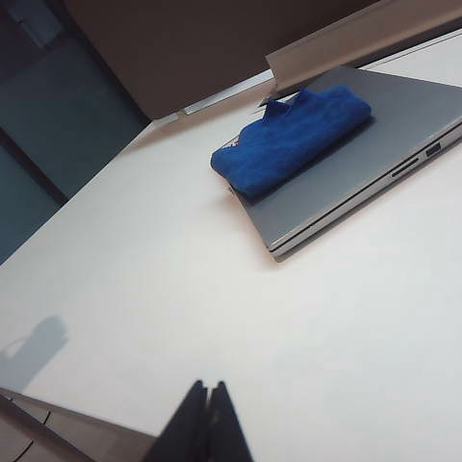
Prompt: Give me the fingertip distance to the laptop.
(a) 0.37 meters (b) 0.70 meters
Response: (a) 0.37 meters

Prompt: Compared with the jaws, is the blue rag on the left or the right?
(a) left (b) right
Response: (b) right

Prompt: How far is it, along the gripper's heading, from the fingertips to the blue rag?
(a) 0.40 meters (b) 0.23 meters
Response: (a) 0.40 meters

